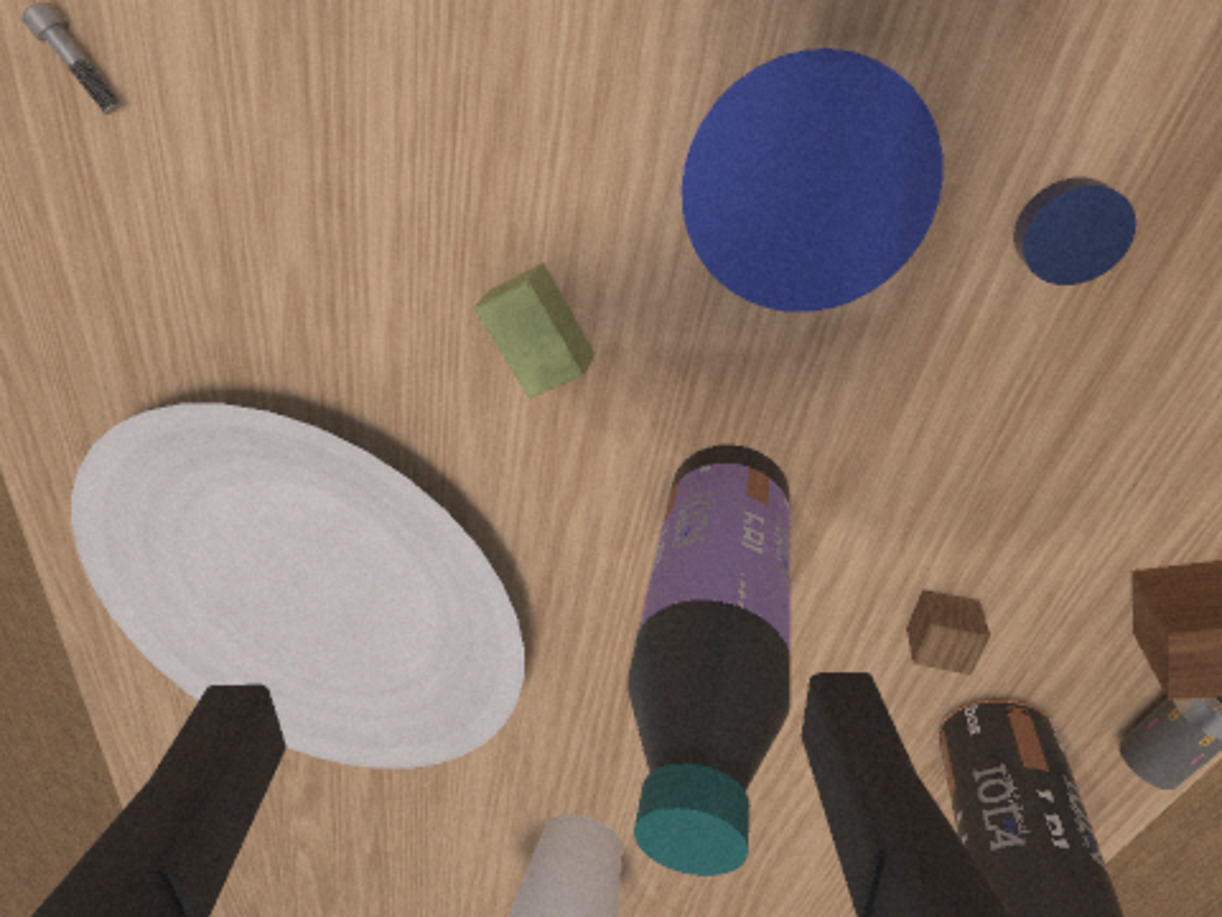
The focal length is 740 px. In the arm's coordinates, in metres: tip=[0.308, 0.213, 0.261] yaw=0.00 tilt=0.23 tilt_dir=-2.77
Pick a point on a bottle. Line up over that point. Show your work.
Bottle: pixel (714, 658)
Where the gripper would land: (680, 301)
Gap right in the picture: about 0.026 m
Gap up in the picture: about -0.065 m
Picture right, in the arm's axes = (cos(yaw), sin(yaw)) = (cos(0.00), sin(0.00)) = (1.000, 0.000)
Picture up, in the arm's axes = (-sin(yaw), cos(yaw)) = (0.000, 1.000)
Move = gap right * picture right + gap up * picture up = 0.026 * (1.000, 0.000) + (-0.065) * (0.000, 1.000) = (0.026, -0.065) m
Goal = tip + move = (0.308, 0.213) + (0.026, -0.065) = (0.334, 0.148) m
Length of the move = sqrt(0.026^2 + (-0.065)^2) = 0.070 m
Lined up to begin with (within 0.02 m)? 0.070 >= 0.02, so no
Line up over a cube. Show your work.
Cube: pixel (948, 632)
Where the gripper would land: (680, 301)
Gap right in the picture: about 0.121 m
Gap up in the picture: about -0.130 m
Picture right, in the arm's axes = (cos(yaw), sin(yaw)) = (cos(0.00), sin(0.00)) = (1.000, 0.000)
Picture up, in the arm's axes = (-sin(yaw), cos(yaw)) = (0.000, 1.000)
Move = gap right * picture right + gap up * picture up = 0.121 * (1.000, 0.000) + (-0.130) * (0.000, 1.000) = (0.121, -0.130) m
Goal = tip + move = (0.308, 0.213) + (0.121, -0.130) = (0.429, 0.083) m
Length of the move = sqrt(0.121^2 + (-0.130)^2) = 0.178 m
Lined up to begin with (within 0.02 m)? 0.178 >= 0.02, so no
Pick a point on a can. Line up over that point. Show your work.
Can: pixel (1024, 811)
Where the gripper would land: (680, 301)
Gap right in the picture: about 0.157 m
Gap up in the picture: about -0.188 m
Picture right, in the arm's axes = (cos(yaw), sin(yaw)) = (cos(0.00), sin(0.00)) = (1.000, 0.000)
Picture up, in the arm's axes = (-sin(yaw), cos(yaw)) = (0.000, 1.000)
Move = gap right * picture right + gap up * picture up = 0.157 * (1.000, 0.000) + (-0.188) * (0.000, 1.000) = (0.157, -0.188) m
Goal = tip + move = (0.308, 0.213) + (0.157, -0.188) = (0.465, 0.025) m
Length of the move = sqrt(0.157^2 + (-0.188)^2) = 0.245 m
Lined up to begin with (within 0.02 m)? 0.245 >= 0.02, so no
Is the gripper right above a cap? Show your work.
Cap: pixel (1075, 230)
Where the gripper would land: (680, 301)
Gap right in the picture: about 0.124 m
Gap up in the picture: about 0.035 m
Picture right, in the arm's axes = (cos(yaw), sin(yaw)) = (cos(0.00), sin(0.00)) = (1.000, 0.000)
Picture up, in the arm's axes = (-sin(yaw), cos(yaw)) = (0.000, 1.000)
Move = gap right * picture right + gap up * picture up = 0.124 * (1.000, 0.000) + 0.035 * (0.000, 1.000) = (0.124, 0.035) m
Goal = tip + move = (0.308, 0.213) + (0.124, 0.035) = (0.432, 0.248) m
Length of the move = sqrt(0.124^2 + 0.035^2) = 0.129 m
Lined up (within 0.02 m)? 0.129 >= 0.02, so no
